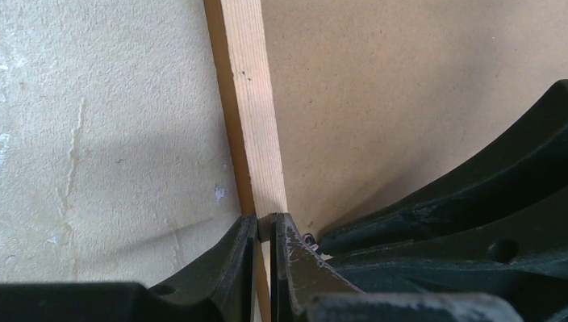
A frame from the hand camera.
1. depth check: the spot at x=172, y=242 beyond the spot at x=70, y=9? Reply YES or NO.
YES.
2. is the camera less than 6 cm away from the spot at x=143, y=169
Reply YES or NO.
NO.
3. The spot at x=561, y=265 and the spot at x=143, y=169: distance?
Approx. 14.7 cm.
